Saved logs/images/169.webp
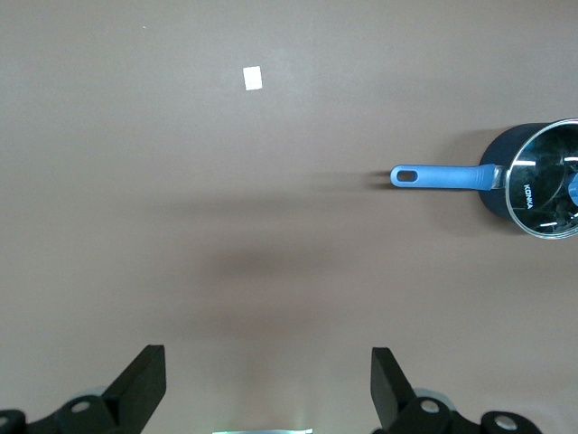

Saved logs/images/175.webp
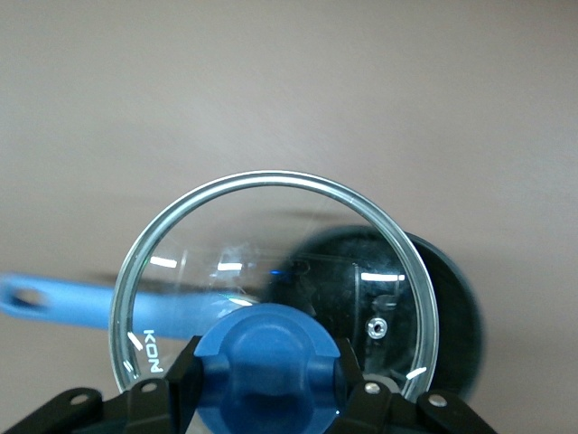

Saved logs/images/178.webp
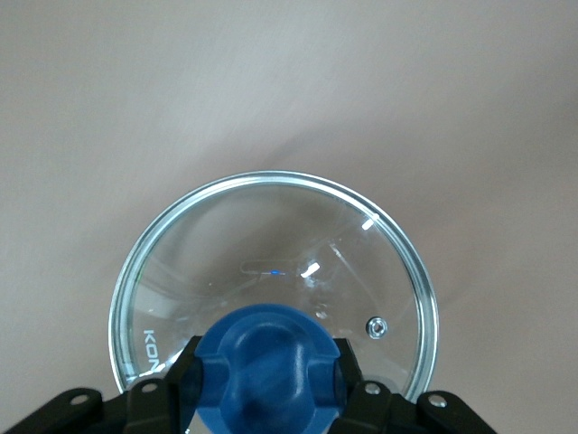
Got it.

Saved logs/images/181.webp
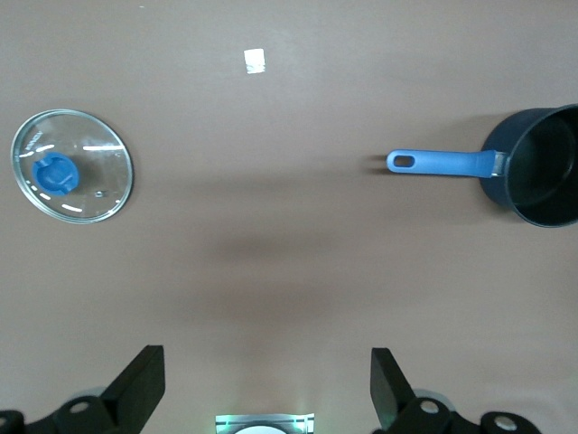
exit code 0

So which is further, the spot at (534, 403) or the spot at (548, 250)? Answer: The spot at (534, 403).
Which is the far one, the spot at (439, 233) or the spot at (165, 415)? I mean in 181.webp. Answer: The spot at (165, 415).
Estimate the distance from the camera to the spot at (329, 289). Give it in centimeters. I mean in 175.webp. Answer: About 18.3 cm.
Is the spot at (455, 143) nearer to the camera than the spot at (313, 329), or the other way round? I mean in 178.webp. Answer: The spot at (313, 329).
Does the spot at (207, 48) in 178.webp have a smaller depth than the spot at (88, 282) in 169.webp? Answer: Yes.
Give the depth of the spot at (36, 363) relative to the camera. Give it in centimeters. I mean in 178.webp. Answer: About 26.1 cm.
